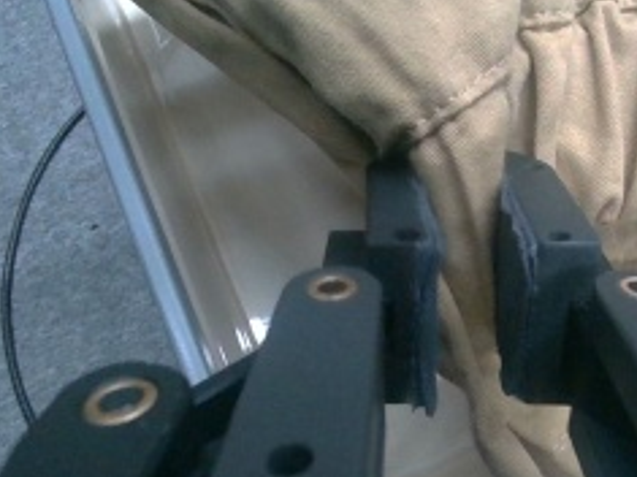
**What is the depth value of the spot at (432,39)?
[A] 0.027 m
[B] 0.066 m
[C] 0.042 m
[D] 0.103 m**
D

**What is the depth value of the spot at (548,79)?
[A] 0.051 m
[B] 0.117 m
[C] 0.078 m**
B

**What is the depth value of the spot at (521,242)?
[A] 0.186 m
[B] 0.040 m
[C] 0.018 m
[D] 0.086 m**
D

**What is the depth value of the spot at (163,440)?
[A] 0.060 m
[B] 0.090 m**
A

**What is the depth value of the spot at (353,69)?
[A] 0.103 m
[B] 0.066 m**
A

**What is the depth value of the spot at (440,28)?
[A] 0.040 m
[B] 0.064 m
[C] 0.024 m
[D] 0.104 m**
D

